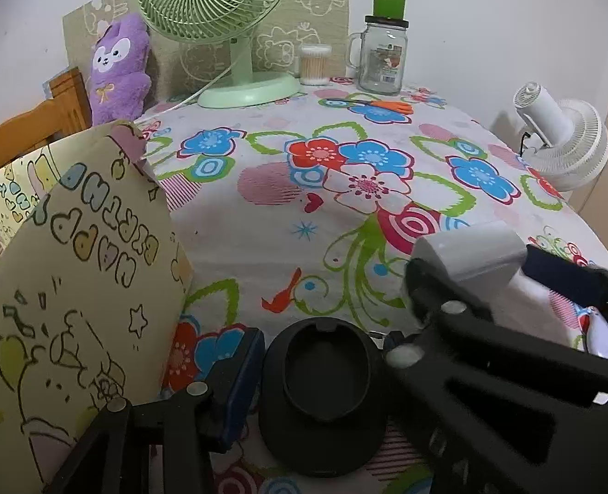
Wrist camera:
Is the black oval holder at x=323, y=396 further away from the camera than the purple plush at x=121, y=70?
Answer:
no
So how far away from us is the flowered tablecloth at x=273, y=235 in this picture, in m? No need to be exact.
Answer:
The depth is 0.18 metres.
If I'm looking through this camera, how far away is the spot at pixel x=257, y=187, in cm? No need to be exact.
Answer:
Close to 22 centimetres.
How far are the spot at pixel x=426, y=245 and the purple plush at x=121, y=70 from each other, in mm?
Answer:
roughly 528 millimetres
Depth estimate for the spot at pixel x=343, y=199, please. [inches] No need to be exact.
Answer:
8 inches from the camera.
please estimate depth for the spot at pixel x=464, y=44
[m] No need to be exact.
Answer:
Close to 0.45 metres.
